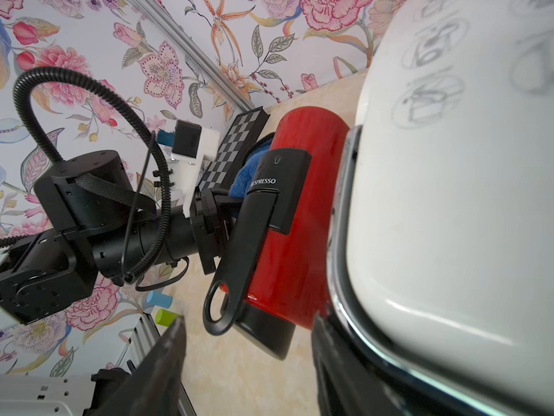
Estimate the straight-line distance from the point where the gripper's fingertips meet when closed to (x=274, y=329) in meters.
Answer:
0.089

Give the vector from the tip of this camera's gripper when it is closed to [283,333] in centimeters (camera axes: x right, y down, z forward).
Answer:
(1.5, 4.2, 8.6)

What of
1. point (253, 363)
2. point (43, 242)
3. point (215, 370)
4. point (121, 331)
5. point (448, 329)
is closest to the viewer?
point (448, 329)

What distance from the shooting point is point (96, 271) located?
8.53 inches

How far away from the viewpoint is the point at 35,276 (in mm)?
183

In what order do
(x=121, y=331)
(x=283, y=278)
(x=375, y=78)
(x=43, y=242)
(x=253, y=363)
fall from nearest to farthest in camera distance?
(x=375, y=78) → (x=283, y=278) → (x=43, y=242) → (x=253, y=363) → (x=121, y=331)

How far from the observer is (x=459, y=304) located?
6.7 cm

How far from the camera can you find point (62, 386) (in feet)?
1.055

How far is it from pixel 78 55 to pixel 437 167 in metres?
0.797

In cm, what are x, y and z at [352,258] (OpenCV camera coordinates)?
(2.7, 1.7, 8.9)

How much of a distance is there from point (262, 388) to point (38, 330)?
2.032 ft

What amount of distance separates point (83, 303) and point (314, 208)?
0.732 m

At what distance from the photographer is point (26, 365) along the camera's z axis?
525 millimetres

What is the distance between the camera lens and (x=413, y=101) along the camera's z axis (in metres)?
0.097

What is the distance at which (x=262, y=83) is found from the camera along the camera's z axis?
28.27 inches

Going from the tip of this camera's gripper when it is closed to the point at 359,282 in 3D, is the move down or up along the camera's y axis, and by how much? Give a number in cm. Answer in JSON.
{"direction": "up", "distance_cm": 2.4}

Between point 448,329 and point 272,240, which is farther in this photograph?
point 272,240

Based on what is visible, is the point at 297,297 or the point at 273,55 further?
the point at 273,55

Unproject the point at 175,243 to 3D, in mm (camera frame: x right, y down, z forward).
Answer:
(-108, 35, 234)

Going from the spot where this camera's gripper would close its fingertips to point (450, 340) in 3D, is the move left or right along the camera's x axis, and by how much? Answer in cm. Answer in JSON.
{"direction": "right", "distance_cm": 5.6}

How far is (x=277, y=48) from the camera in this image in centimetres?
59.1

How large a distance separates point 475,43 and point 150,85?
0.763 m

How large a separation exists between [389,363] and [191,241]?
0.205 metres

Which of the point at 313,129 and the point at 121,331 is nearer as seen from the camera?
the point at 313,129

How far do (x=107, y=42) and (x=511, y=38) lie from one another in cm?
80.4

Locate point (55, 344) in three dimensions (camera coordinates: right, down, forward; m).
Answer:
(-0.589, 0.337, 0.559)

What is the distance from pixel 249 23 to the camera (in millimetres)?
559
